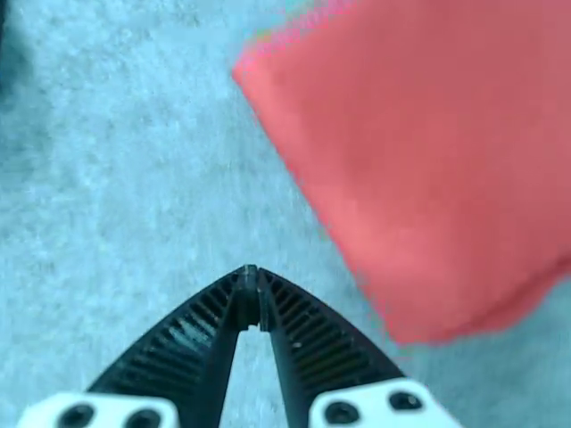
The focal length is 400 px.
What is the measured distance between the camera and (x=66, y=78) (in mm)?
180

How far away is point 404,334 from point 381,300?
21 millimetres

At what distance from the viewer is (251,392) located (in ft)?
0.68

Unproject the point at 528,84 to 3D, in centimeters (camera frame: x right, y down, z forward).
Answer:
(11.0, -5.5, 17.6)

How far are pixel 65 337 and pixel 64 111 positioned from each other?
110 mm

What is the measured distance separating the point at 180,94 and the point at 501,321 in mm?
185

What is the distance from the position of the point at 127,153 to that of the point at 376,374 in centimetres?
14.8

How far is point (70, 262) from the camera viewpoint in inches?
7.71

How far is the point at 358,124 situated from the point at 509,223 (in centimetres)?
8.3

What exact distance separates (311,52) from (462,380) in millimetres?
174

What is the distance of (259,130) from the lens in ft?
0.60

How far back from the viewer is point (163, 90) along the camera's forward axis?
7.10 inches

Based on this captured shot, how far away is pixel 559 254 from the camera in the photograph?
0.622 ft

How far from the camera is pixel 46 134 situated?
0.18 m

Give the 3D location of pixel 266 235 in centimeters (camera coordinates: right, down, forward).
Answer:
(-0.4, 1.2, 19.1)

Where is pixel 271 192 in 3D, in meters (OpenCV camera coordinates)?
(-0.002, -0.009, 0.187)

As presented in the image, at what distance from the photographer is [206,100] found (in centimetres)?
18.1

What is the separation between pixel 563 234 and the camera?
18.7 cm
